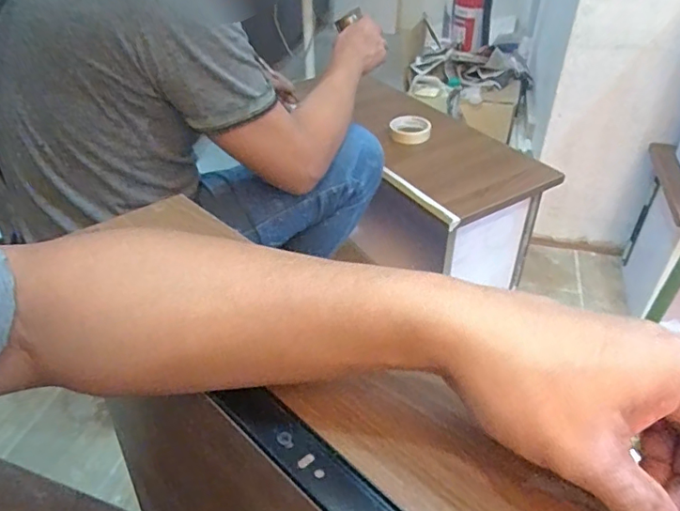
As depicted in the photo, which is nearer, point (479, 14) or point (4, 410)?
point (4, 410)

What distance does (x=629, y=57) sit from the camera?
111.5 centimetres

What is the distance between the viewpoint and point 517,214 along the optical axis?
109.1cm

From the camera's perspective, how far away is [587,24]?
1100 mm

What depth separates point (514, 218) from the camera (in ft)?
3.580

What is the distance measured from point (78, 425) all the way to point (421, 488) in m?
0.929

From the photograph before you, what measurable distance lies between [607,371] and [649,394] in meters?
0.019

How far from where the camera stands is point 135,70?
59.0 centimetres

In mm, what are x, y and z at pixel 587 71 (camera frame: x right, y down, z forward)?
(540, -401, 1153)

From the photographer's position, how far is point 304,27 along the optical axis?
83.38 inches

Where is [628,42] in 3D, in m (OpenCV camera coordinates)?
(0.601, -0.443, 1.099)

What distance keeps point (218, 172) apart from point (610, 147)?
89.5cm

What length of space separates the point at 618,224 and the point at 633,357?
1.240 m

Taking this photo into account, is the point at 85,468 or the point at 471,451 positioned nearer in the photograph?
the point at 471,451

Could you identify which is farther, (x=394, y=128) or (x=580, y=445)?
(x=394, y=128)

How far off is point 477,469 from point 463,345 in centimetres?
8.3

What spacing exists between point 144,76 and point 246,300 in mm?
448

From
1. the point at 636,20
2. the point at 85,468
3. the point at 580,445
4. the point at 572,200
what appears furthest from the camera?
the point at 572,200

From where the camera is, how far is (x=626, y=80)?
1137 millimetres

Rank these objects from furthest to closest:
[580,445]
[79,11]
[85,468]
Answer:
[85,468] > [79,11] > [580,445]

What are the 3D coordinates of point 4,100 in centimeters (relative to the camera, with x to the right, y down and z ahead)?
(-39.5, -18.3, 62.2)

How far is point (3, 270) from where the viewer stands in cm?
26.2

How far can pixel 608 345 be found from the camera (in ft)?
0.698
